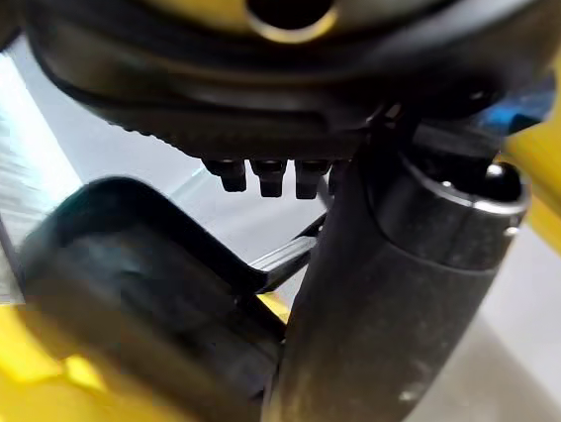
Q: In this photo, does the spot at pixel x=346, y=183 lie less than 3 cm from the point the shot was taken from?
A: nope
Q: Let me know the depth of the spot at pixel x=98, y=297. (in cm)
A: 12.0 cm
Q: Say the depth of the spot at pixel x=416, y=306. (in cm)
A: 5.7 cm
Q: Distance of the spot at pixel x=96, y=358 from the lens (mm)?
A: 121 mm
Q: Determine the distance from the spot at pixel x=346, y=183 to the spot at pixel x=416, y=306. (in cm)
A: 2.8 cm
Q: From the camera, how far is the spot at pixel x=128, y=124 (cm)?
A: 6.2 cm
